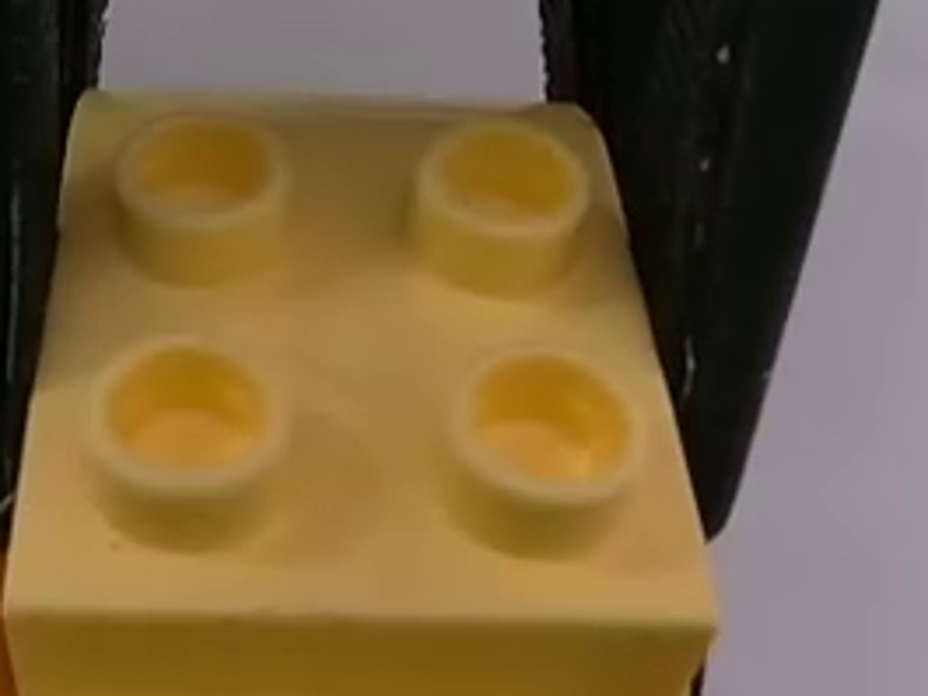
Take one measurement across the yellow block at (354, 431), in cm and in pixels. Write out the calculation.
Real size: about 3.5 cm
Opposite edges: (34, 410), (676, 453)
Size in the image = sqrt((676 - 34)^2 + (453 - 410)^2) = 643 px
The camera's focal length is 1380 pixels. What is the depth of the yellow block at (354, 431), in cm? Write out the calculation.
Distance from the camera = focal length * real size / size in the image = 1380 * 3.5 / 643 = 7.5 cm
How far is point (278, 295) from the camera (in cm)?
7.9
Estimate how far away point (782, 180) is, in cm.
7.3
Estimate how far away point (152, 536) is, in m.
0.069
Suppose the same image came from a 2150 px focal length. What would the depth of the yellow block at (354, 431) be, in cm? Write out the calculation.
Distance from the camera = focal length * real size / size in the image = 2150 * 3.5 / 643 = 11.7 cm
